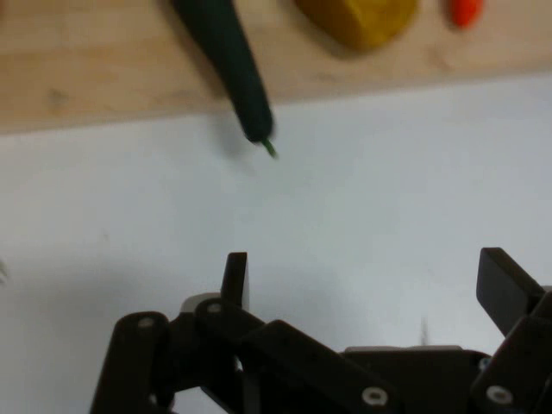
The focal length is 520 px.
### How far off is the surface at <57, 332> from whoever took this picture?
0.29 meters.

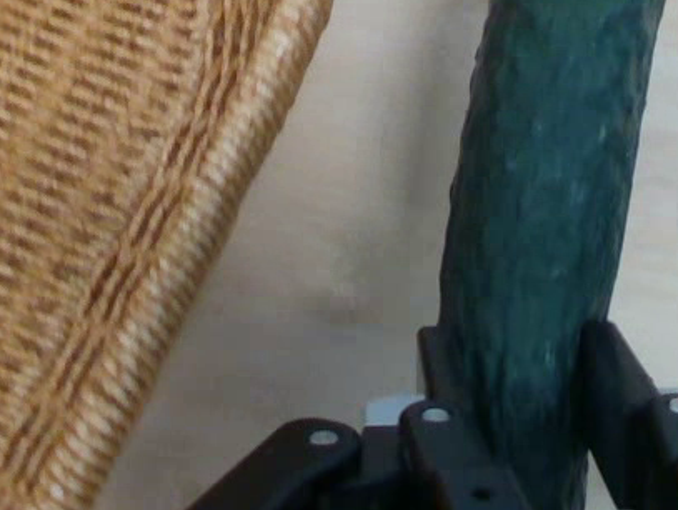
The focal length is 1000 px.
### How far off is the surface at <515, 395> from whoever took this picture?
0.18 meters.

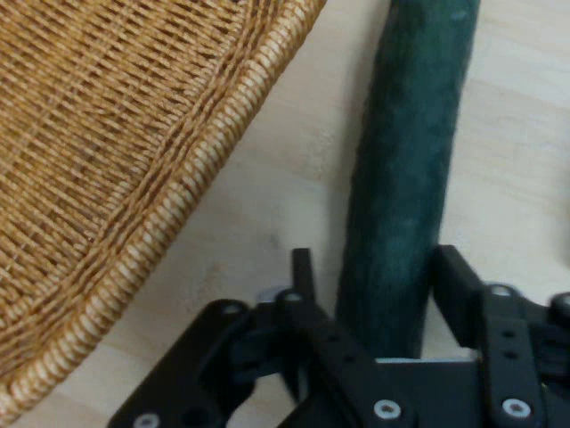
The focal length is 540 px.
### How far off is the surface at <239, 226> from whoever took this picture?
0.23 meters.

